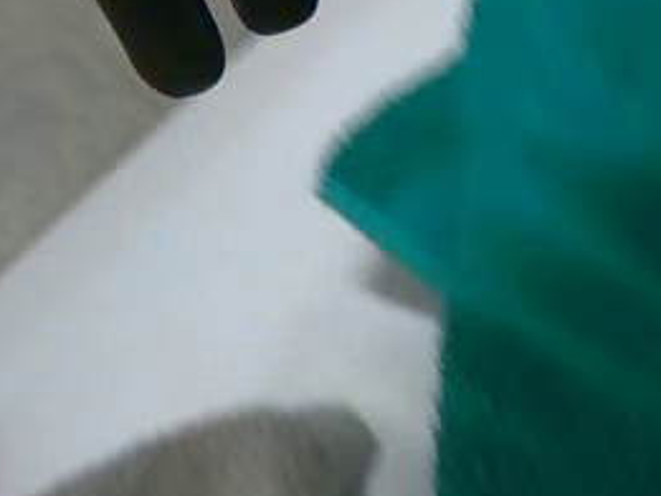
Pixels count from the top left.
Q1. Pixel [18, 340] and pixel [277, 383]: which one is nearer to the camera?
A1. Pixel [277, 383].

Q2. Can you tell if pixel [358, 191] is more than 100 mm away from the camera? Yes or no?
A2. Yes.

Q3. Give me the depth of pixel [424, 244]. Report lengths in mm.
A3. Approximately 271 mm.

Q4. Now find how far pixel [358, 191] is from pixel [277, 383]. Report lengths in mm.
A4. Approximately 67 mm.

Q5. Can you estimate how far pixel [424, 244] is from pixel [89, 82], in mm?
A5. Approximately 481 mm.

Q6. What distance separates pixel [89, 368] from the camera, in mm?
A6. Approximately 441 mm.

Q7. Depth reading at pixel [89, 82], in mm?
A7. Approximately 703 mm.

